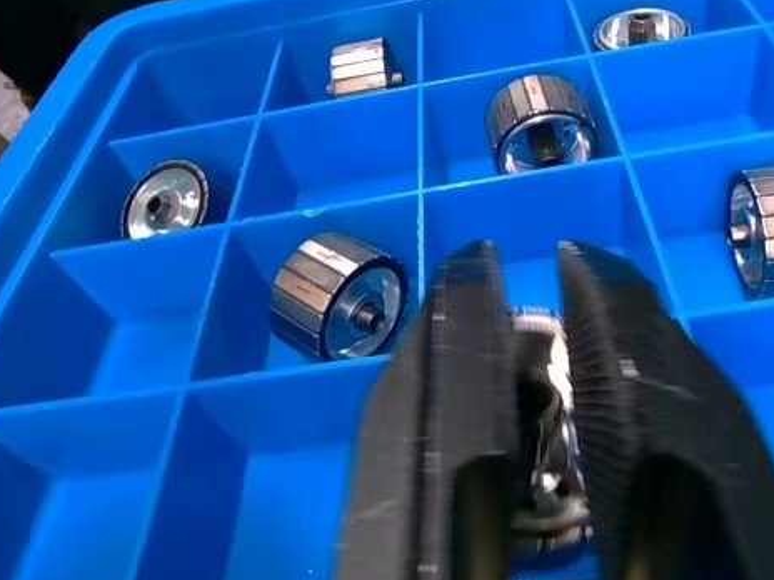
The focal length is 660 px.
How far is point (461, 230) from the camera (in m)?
0.18
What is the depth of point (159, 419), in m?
0.14
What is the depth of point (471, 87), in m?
0.20
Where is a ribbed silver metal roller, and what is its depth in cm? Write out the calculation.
Location: (336, 289)
Endpoints: (311, 351), (365, 244)
Apparent span = sqrt((365 - 311)^2 + (351 - 244)^2) = 120 px
Physical span: about 2.8 cm
Distance from the camera = focal length * physical span / apparent span = 660 * 2.8 / 120 = 15.4 cm
